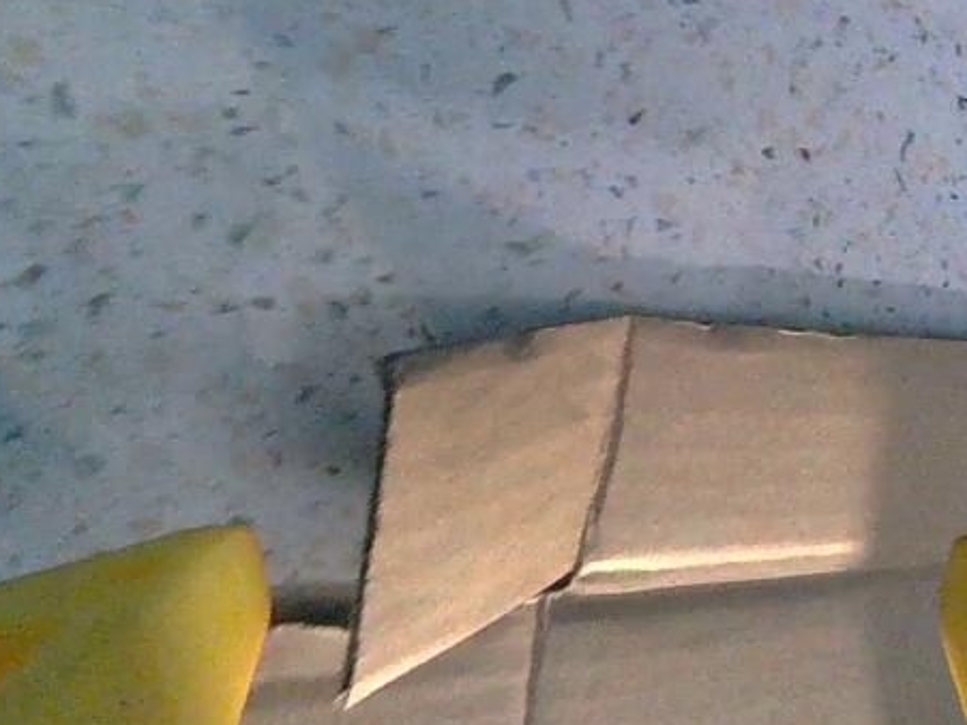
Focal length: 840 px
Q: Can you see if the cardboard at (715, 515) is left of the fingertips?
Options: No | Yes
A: No
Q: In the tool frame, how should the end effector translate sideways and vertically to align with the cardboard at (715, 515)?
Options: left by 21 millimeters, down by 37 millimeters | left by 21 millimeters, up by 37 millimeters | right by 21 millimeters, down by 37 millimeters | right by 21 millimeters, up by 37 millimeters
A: right by 21 millimeters, down by 37 millimeters
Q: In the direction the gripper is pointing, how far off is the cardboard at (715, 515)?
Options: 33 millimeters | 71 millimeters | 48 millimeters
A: 48 millimeters
